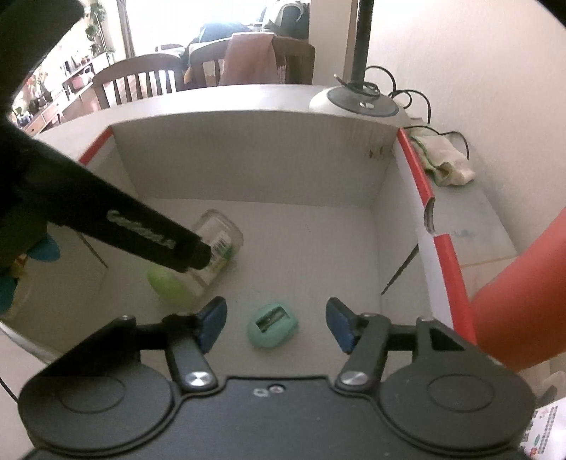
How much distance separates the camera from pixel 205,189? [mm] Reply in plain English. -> Seen from the camera, pixel 205,189 lies at a depth of 263 mm.
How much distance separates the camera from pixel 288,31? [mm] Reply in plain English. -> Seen from the camera, pixel 288,31 lies at a depth of 1343 mm.
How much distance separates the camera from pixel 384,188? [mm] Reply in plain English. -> Seen from the camera, pixel 384,188 lies at a depth of 225 mm.
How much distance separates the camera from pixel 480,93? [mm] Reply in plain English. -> Seen from the camera, pixel 480,93 lies at a depth of 298 mm.
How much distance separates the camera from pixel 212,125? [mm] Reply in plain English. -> Seen from the camera, pixel 212,125 lies at a depth of 204 mm.
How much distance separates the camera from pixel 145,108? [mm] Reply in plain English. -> Seen from the camera, pixel 145,108 lies at a depth of 435 mm.
